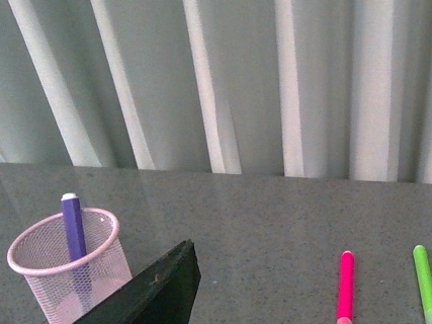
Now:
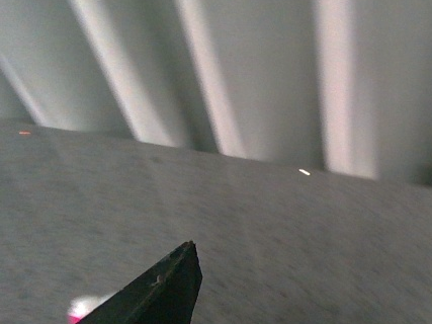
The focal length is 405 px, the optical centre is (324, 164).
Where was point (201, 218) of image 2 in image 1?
[123, 203]
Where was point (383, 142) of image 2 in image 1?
[243, 150]
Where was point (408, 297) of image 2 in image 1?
[251, 227]
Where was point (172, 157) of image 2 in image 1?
[100, 173]
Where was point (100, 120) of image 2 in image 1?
[41, 152]
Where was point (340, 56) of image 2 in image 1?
[208, 97]
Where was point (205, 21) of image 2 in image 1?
[128, 79]
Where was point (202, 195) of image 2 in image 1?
[124, 192]
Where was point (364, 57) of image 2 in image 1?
[222, 98]
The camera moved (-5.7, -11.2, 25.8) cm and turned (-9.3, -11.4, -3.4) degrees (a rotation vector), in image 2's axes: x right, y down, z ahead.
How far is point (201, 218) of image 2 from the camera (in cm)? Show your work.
Same point in image 1: (123, 203)
Lens distortion: small
With the camera's turn undone = (123, 203) rotated by (9.3, 11.4, 3.4) degrees = (216, 128)
Parallax in y = 128 - 218 = -90 px
Pixels from centre = 128 - 164 = -36 px
Depth = (focal length · move down - pixels from centre · move ahead) / parallax = (405 · (-11.2) - (-36) · 25.8) / (-90) = (-4536 - (-928.8)) / (-90) = -3607.2 / (-90) = 40.1 cm
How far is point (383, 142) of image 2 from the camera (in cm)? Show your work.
Same point in image 1: (243, 150)
Lens distortion: small
With the camera's turn undone = (243, 150) rotated by (9.3, 11.4, 3.4) degrees = (327, 82)
Parallax in y = 82 - 142 = -60 px
Pixels from centre = 82 - 164 = -82 px
Depth = (focal length · move down - pixels from centre · move ahead) / parallax = (405 · (-11.2) - (-82) · 25.8) / (-60) = (-4536 - (-2115.6)) / (-60) = -2420.4 / (-60) = 40.3 cm
